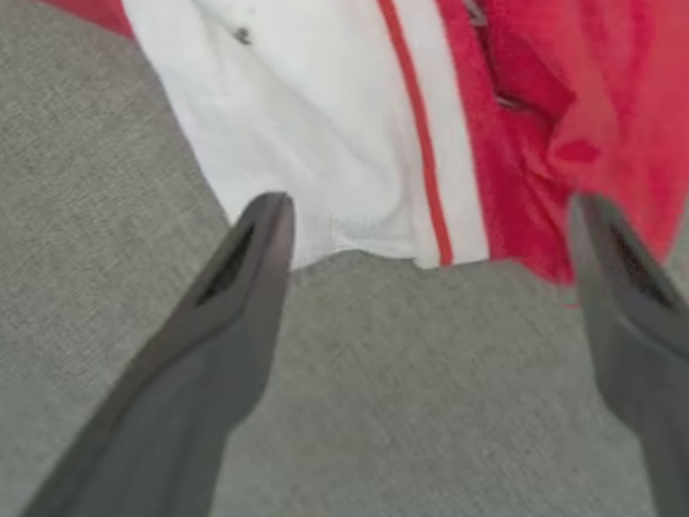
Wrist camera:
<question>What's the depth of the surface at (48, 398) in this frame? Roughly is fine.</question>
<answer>Roughly 220 millimeters.</answer>
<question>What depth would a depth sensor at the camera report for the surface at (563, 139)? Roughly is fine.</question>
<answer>Roughly 165 millimeters.</answer>
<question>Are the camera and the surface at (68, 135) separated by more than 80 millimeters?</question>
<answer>Yes.</answer>
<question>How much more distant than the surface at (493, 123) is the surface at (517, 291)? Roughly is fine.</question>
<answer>Roughly 42 millimeters.</answer>
